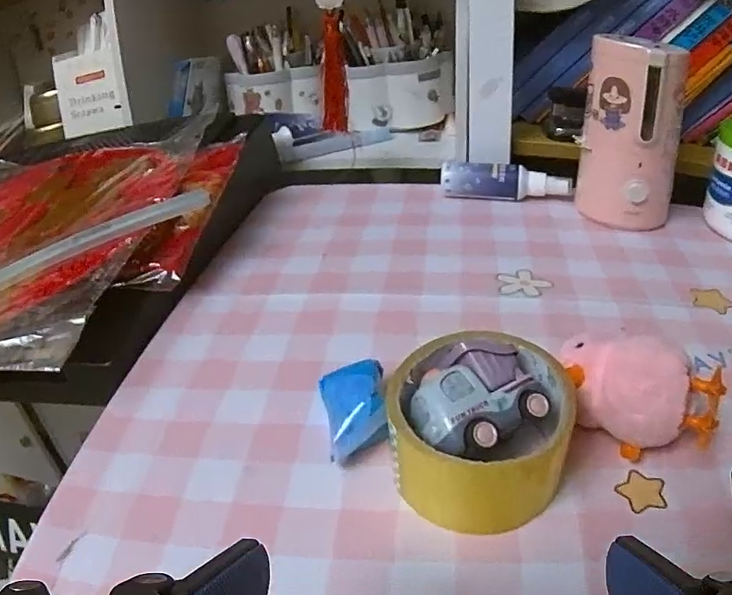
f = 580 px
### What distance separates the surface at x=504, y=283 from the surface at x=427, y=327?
My estimate is 7.5 centimeters.

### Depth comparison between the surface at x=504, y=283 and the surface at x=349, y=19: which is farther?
Probably the surface at x=349, y=19.

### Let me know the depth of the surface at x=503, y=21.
About 47.1 centimeters from the camera.

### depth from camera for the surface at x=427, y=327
Somewhere near 36.1 centimeters.

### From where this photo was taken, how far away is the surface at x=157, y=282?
Around 38.5 centimeters.

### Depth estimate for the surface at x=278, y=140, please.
I'd estimate 66.2 centimeters.

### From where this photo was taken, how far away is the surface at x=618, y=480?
Approximately 24.5 centimeters.

